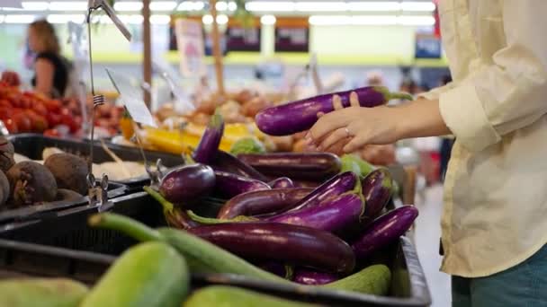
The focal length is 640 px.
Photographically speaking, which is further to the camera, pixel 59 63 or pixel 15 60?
pixel 15 60

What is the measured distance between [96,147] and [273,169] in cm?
107

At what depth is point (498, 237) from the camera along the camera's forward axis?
148 cm

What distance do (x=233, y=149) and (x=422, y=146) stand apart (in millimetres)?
6247

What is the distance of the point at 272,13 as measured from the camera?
9602 mm

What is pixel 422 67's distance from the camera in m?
10.7

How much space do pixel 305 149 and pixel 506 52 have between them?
4.62ft

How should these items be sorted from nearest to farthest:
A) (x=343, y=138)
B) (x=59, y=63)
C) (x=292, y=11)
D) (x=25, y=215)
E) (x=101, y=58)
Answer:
(x=25, y=215)
(x=343, y=138)
(x=59, y=63)
(x=292, y=11)
(x=101, y=58)

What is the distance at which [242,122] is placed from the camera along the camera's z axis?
3.28 meters

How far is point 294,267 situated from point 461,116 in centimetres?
49

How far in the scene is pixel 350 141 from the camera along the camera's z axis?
1.39 m

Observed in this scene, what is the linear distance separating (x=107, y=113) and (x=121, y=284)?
365cm

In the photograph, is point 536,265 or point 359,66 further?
point 359,66

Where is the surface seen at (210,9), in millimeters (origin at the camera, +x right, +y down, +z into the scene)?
(-375, -867, 3816)

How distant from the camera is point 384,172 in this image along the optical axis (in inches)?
57.9

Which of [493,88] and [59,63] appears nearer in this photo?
[493,88]

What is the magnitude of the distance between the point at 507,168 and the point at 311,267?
0.57 m

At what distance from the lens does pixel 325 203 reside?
1.30m

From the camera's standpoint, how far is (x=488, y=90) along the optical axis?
52.2 inches

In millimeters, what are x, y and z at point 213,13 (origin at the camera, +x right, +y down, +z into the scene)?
(-353, -826, 3754)

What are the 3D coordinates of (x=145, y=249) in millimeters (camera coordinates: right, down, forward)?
(-145, 108, 718)

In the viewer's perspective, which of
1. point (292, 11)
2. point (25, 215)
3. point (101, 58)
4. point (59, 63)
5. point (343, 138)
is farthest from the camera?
point (101, 58)

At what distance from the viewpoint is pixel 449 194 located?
1.57 metres
